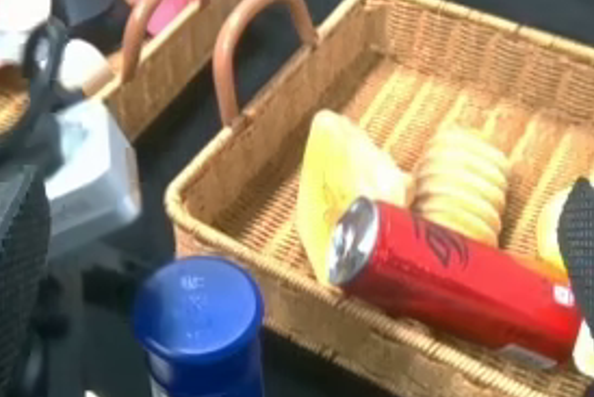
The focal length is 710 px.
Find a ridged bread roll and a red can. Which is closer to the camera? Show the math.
Ridged bread roll: at (462, 181), depth: about 47.5 cm
Red can: at (456, 278), depth: about 37.5 cm
Compare the depths: 37.5 < 47.5
Answer: red can
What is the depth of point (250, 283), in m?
0.27
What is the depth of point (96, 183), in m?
0.23
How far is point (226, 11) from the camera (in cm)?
61.8
